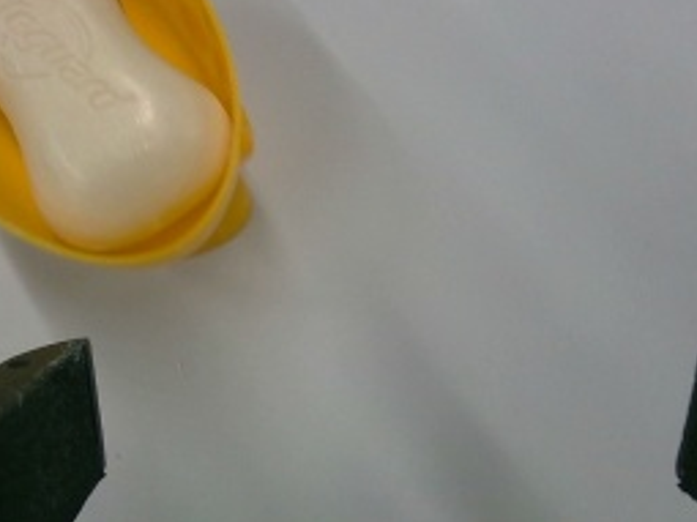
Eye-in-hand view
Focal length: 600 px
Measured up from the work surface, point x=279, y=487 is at 0 inches.
